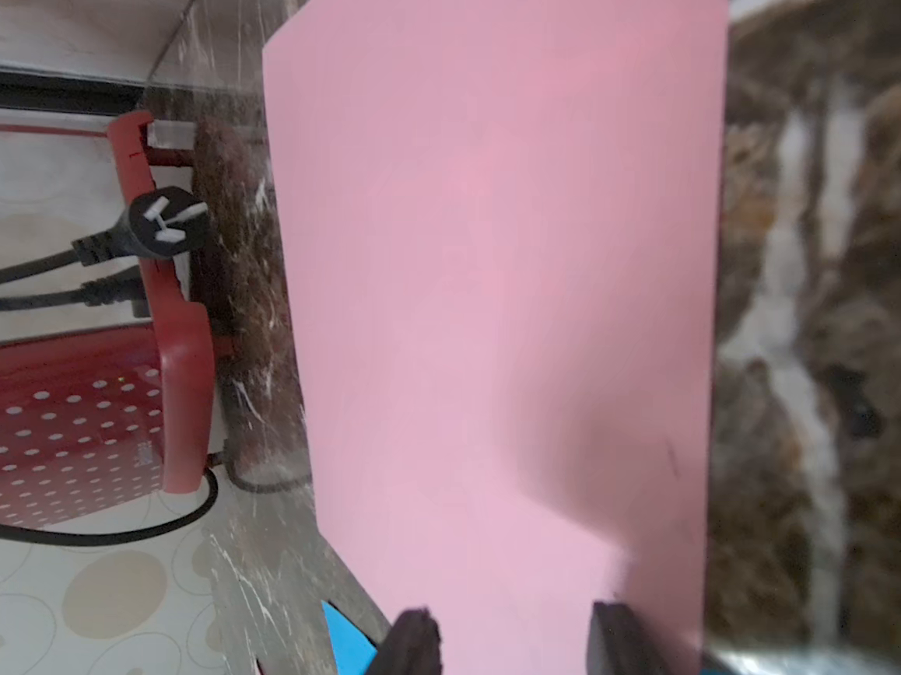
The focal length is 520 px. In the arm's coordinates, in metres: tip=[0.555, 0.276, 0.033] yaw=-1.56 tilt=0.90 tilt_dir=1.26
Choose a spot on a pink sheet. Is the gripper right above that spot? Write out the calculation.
Pink sheet: pixel (493, 81)
Going straight down, the gripper lands at: (575, 596)
Error right in the image ≈ -0.022 m
Error up in the image ≈ 0.093 m
Image right, in the arm's axes = (cos(yaw), sin(yaw)) = (cos(-1.56), sin(-1.56)) = (0.011, -1.000)
Image up, in the arm's axes = (-sin(yaw), cos(yaw)) = (1.000, 0.011)
Move = error right × image right + error up × image up = -0.022 × (0.011, -1.000) + 0.093 × (1.000, 0.011) = (0.093, 0.023) m
New position = tip + move = (0.555, 0.276) + (0.093, 0.023) = (0.648, 0.299) m
Distance to move = √(0.093² + 0.023²) = 0.096 m
Lined up (within 0.02 m)? 0.096 ≥ 0.02, so no
